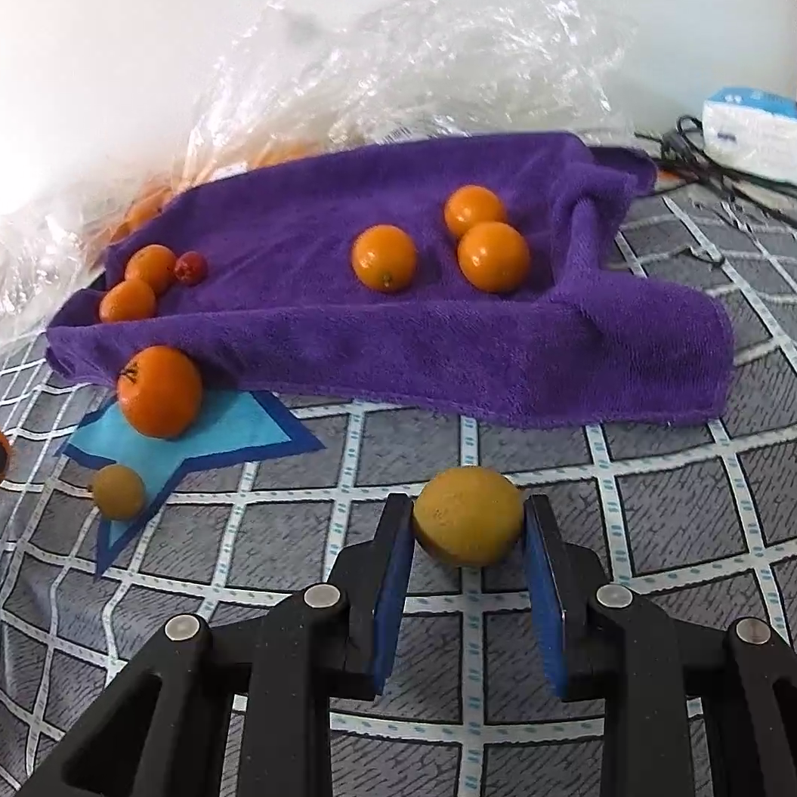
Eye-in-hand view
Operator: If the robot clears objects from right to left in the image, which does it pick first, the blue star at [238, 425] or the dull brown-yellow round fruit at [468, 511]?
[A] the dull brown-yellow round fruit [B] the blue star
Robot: A
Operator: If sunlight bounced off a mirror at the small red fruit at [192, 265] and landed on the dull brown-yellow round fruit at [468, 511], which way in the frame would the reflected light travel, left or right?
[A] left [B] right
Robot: B
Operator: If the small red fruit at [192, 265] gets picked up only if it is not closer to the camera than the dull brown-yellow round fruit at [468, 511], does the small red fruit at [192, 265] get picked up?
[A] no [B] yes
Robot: B
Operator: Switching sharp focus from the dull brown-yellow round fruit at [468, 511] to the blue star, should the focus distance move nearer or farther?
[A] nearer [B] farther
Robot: B
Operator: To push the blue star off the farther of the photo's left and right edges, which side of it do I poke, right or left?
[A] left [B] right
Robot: A
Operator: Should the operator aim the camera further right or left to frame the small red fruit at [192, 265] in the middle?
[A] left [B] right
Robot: A
